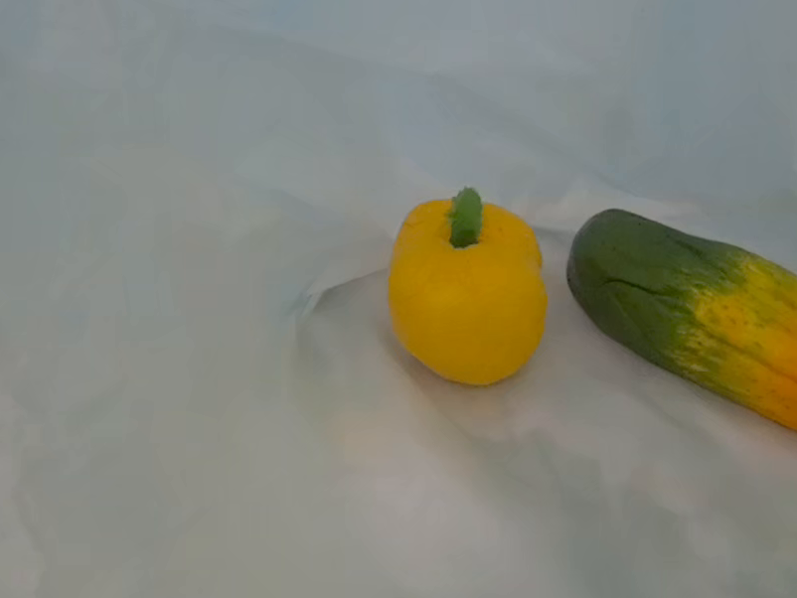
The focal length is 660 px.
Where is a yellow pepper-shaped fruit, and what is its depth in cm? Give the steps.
Pixel: (468, 300)
Edge pixels: (389, 300), (541, 276)
Apparent span = √((541 − 389)² + (300 − 276)²) = 154 px
True span ≈ 6.1 cm
Distance from the camera = focal length × true span / apparent span = 660 × 6.1 / 154 = 26.1 cm
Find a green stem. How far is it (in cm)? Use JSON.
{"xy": [468, 209], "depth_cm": 26.9}
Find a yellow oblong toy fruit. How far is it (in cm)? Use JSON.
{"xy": [707, 308], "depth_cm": 25.5}
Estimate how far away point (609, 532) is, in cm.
23.3
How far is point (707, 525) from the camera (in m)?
0.231
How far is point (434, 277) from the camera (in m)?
0.264
